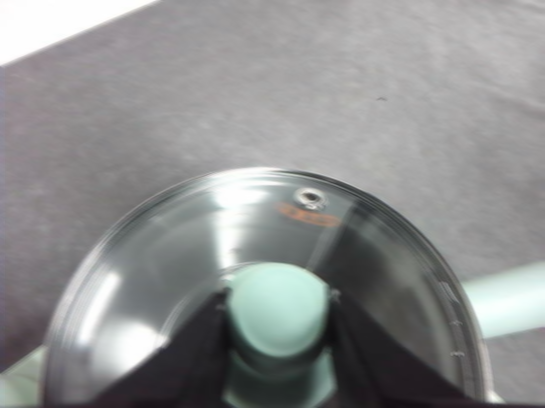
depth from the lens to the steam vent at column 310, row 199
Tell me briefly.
Looks like 18.3 cm.
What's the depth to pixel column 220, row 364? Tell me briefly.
I'd estimate 10.2 cm.
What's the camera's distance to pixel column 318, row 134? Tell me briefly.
Around 37.9 cm.
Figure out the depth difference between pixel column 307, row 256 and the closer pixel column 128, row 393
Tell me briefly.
About 11.5 cm further away.
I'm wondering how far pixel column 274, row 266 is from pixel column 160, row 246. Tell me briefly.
approx 7.3 cm
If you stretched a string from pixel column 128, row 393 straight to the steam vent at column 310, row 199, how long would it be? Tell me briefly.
approx 12.6 cm
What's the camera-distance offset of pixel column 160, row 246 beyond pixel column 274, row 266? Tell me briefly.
5.3 cm more distance.
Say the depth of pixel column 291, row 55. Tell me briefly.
Looks like 43.4 cm.
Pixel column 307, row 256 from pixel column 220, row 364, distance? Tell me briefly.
About 9.0 cm, straight-line.
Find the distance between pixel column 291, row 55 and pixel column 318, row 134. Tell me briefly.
About 11.6 cm.
